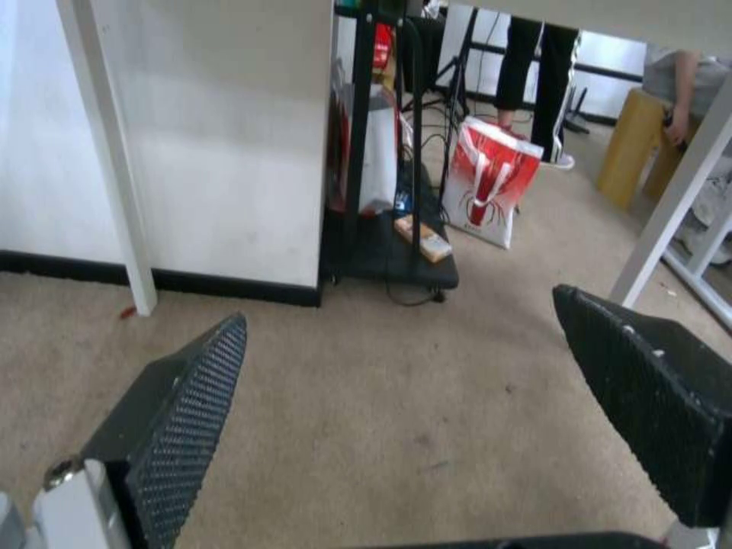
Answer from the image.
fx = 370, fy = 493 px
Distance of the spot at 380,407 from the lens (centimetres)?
83.7 cm

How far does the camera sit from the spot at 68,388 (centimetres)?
75.0 cm

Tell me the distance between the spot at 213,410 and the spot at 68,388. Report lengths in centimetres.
88.3 cm

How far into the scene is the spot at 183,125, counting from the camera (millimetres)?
785 mm

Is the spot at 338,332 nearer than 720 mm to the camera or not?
no

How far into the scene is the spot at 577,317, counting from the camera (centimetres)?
10.6 cm

